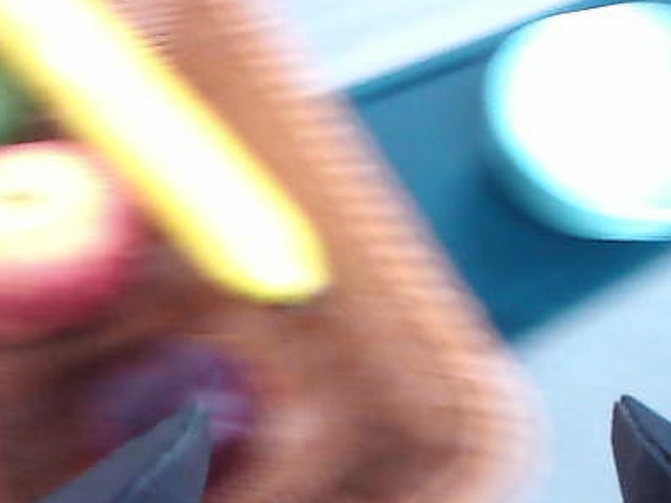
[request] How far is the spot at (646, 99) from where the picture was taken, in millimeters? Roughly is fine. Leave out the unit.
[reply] 401
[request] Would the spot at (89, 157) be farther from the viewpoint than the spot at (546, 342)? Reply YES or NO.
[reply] NO
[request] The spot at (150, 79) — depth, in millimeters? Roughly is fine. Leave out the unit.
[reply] 339
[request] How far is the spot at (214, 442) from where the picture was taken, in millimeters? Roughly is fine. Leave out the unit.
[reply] 263
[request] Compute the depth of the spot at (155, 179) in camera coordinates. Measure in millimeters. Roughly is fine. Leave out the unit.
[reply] 320
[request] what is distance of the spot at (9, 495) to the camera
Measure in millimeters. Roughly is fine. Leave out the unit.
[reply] 298
